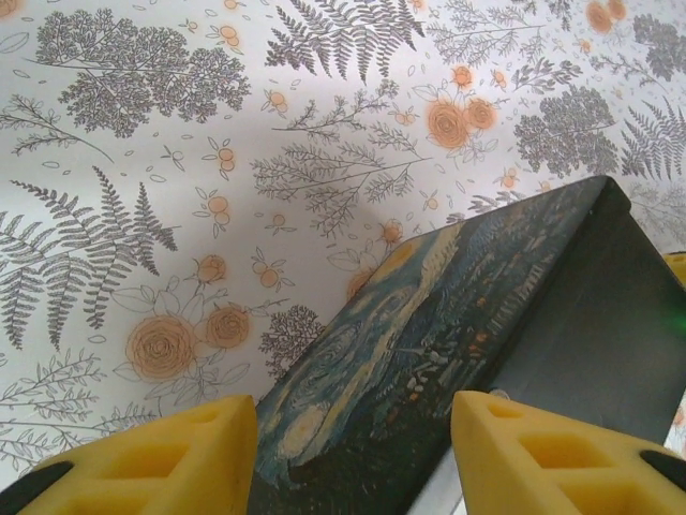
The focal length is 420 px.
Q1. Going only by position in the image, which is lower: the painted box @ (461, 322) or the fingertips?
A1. the fingertips

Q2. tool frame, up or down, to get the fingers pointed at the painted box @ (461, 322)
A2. down

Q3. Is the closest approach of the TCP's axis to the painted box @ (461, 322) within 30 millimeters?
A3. nope

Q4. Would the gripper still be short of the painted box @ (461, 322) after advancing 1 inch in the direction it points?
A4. yep

